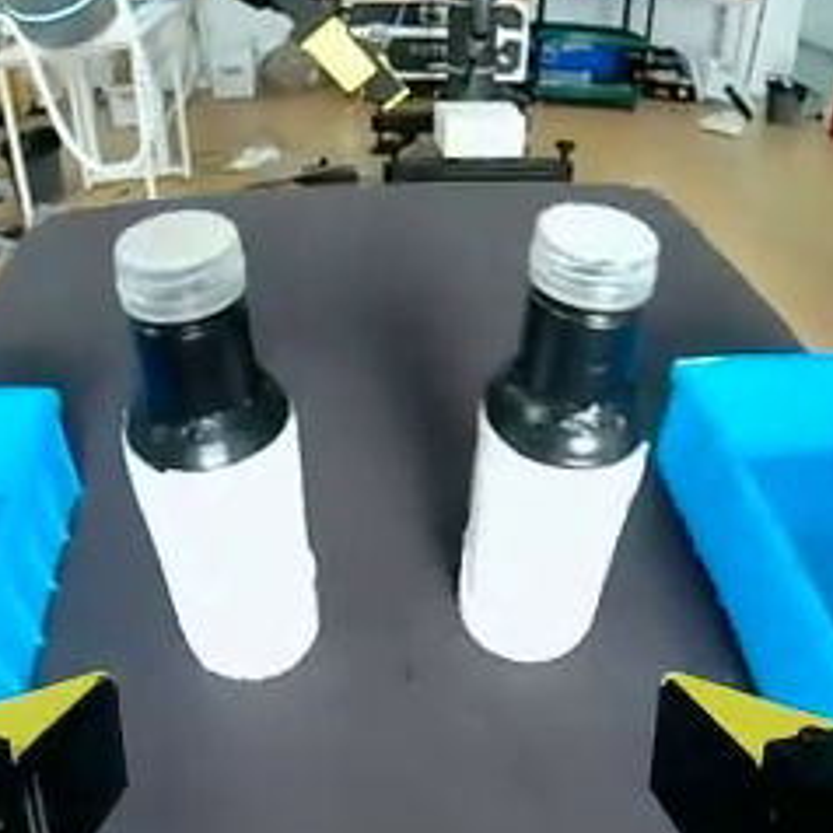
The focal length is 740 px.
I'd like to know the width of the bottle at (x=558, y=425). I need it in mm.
Approx. 59 mm.
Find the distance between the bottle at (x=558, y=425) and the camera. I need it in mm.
Approx. 250 mm.
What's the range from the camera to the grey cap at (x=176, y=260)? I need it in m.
Approx. 0.200 m.
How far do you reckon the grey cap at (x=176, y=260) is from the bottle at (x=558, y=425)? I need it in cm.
Approx. 13.5 cm.
